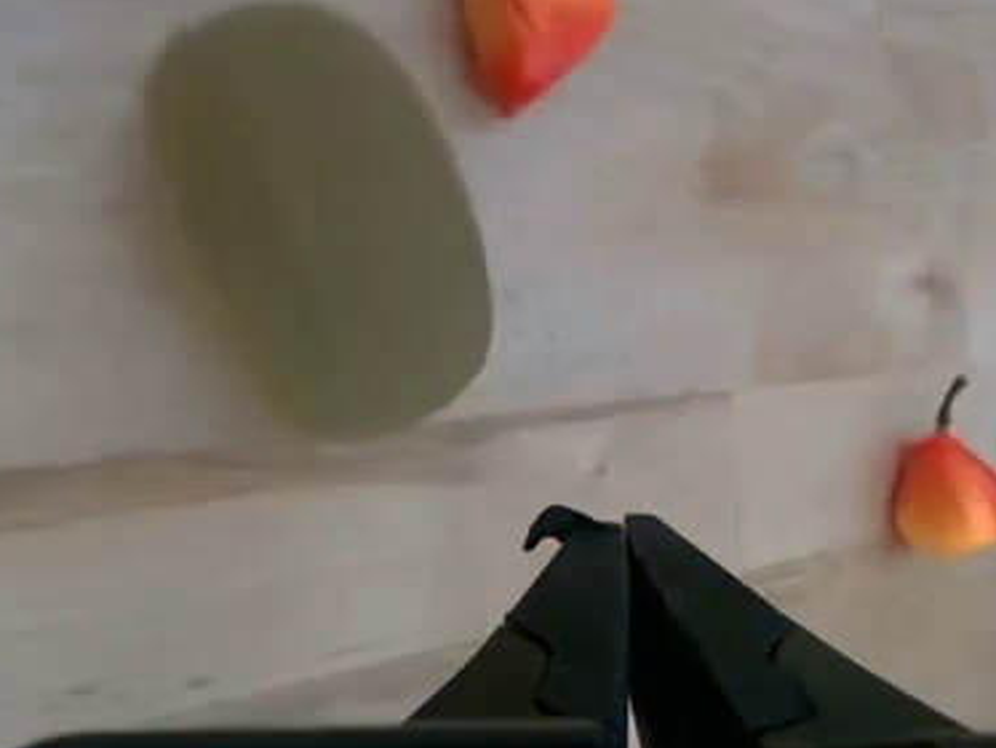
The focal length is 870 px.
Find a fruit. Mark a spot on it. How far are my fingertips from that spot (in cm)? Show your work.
Where the fingertips would meet: at (615, 544), depth ≈ 11.0 cm
Fruit: at (951, 495), depth ≈ 23.5 cm
Ahead = object depth - fingertip depth = 23.5 - 11.0 = 12.5 cm
Right of the fingertips ≈ 10.3 cm
Down from the fingertips ≈ 0.9 cm
Total distance = √(ahead² + right² + down²) = √(12.5² + 10.3² + 0.9²) = 16.2 cm
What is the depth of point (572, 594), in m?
0.082
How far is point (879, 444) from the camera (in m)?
0.247
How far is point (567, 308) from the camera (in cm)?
19.4
